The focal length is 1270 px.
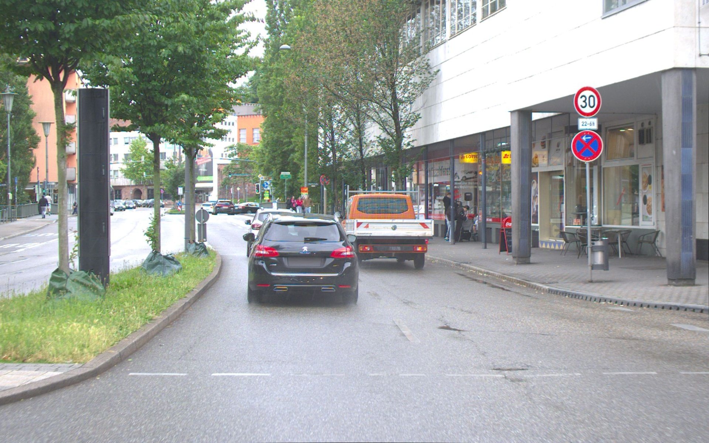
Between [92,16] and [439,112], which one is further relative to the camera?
[439,112]

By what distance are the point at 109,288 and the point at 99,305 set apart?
443 millimetres

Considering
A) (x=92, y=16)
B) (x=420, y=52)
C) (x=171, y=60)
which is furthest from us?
(x=420, y=52)

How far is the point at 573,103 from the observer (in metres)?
28.7

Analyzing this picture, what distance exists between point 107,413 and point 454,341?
662 cm

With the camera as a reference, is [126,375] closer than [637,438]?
No

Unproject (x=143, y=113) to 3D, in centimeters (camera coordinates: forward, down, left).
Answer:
(2393, -195, 394)

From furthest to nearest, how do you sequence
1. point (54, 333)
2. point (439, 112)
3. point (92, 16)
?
point (439, 112) → point (92, 16) → point (54, 333)

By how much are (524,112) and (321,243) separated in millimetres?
13905

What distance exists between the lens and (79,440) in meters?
8.35

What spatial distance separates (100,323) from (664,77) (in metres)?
12.6

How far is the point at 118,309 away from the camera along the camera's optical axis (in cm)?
1607

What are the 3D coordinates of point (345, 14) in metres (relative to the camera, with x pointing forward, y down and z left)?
(55.18, -8.79, 0.27)

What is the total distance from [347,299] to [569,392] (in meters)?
9.17

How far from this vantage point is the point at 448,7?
47.6m

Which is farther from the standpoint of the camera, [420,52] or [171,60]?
[420,52]

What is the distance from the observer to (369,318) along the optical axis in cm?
1859

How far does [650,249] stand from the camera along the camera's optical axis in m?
34.0

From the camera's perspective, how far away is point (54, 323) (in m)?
13.0

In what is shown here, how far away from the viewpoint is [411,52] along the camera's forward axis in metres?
45.0

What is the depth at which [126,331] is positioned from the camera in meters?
14.4

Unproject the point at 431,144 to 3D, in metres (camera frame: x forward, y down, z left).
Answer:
(50.05, -2.85, -3.12)

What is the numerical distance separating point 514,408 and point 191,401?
2601mm
